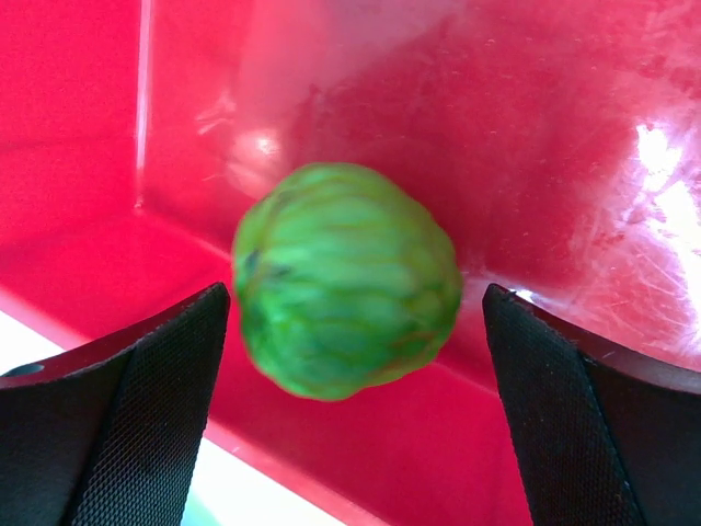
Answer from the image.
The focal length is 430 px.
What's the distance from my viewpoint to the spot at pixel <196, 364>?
Around 12.1 centimetres
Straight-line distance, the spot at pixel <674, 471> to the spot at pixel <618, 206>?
Around 9.8 centimetres
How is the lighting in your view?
Bright, with glare on the shiny surface.
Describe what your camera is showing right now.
A bumpy, round green object sits inside a shiny red container, between two dark gripper fingers.
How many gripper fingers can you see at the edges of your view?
Two gripper fingers are visible.
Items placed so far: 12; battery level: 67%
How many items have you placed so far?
You told me I have placed 12 items so far.
